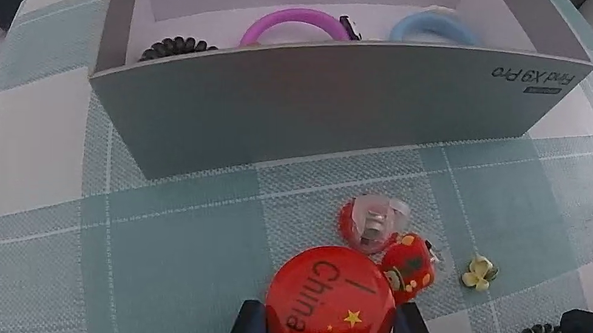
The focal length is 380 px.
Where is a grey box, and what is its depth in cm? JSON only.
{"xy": [329, 100], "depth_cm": 11.5}
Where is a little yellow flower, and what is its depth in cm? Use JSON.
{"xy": [479, 275], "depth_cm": 14.0}
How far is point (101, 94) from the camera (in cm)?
8.3
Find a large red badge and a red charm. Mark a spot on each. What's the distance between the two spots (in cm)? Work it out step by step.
Large red badge: at (332, 317), depth ≈ 11.4 cm
Red charm: at (409, 273), depth ≈ 12.3 cm
Offset in the image plane ≈ 2.9 cm
Depth offset = 12.3 - 11.4 = 0.9 cm
Total distance = √(offset in the image plane² + depth offset²) = √(2.9² + 0.9²) = 3.0 cm
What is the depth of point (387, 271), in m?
0.13
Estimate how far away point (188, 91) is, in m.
0.09
